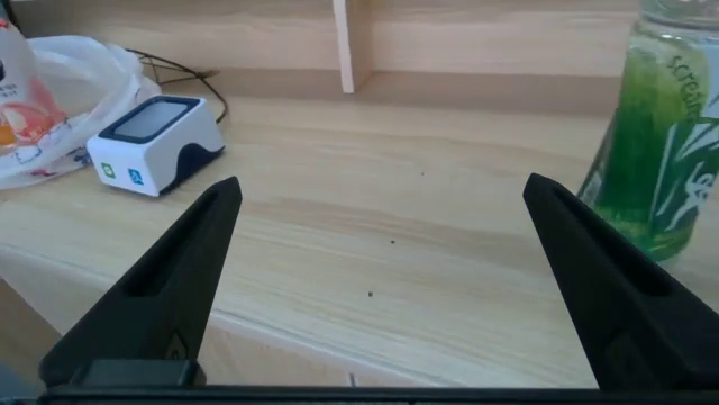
Q: Estimate, in the real 3D scene, the distance from the surface at 157,357 to the surface at 370,114. In inches, please. Tell me briefly.
A: Around 18.7 inches, point to point.
Q: What's the distance between the surface at 200,138 and the surface at 495,69 (inches)? Tell me briefly.
A: 17.5 inches or so.
Q: Range to the surface at 373,348 (inches)? Answer in a sentence.
A: It's 9.6 inches away.
Q: How long would a straight line from the surface at 80,28 to the surface at 373,348 be (inches)? Answer in a sentence.
A: It comes to 40.2 inches.
Q: How far does the camera sit from the surface at 370,114 (inches)? Tell me briefly.
A: 20.3 inches, roughly.
